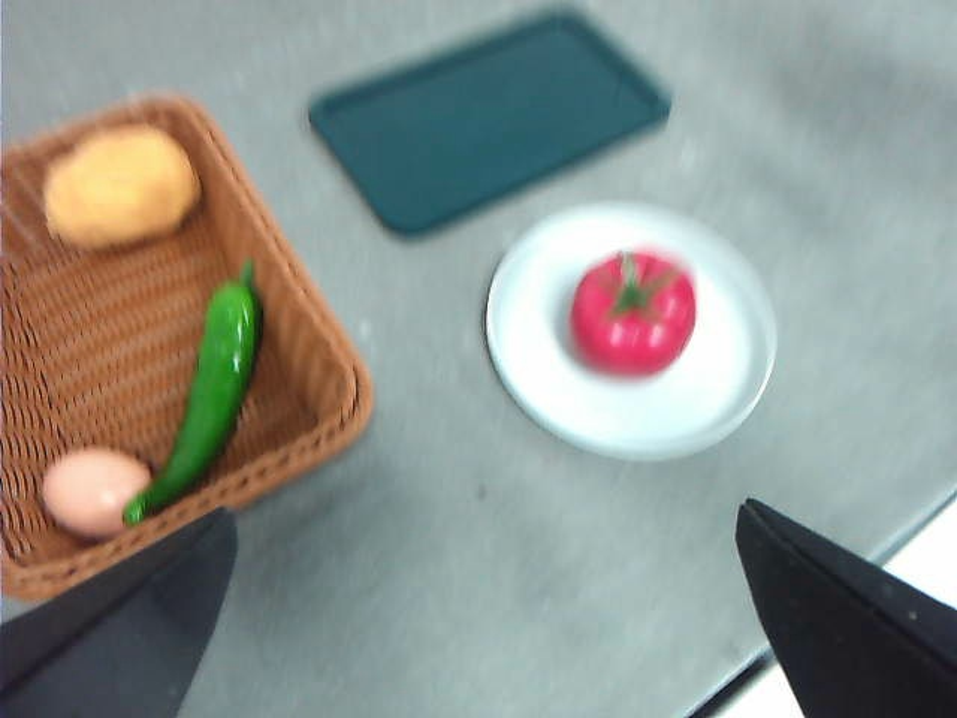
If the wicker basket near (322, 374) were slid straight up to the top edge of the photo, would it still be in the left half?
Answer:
Yes
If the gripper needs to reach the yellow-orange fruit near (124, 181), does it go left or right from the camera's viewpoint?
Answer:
Left
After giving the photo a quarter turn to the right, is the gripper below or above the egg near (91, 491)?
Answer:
Below
